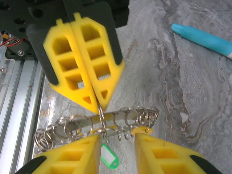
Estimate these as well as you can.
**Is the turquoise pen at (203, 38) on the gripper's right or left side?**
right

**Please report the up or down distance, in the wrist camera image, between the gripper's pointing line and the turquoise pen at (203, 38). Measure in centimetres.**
3.1 centimeters up

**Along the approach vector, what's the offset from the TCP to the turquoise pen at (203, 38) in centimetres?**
32.1 centimeters

